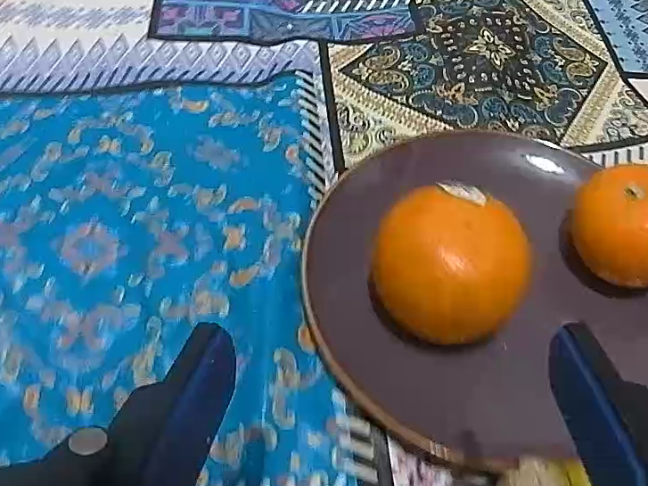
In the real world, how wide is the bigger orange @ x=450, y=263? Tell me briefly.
6.7 centimeters or so.

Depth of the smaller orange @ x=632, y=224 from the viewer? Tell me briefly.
Its depth is about 24.3 centimeters.

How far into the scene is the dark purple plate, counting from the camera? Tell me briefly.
Around 22.4 centimeters.

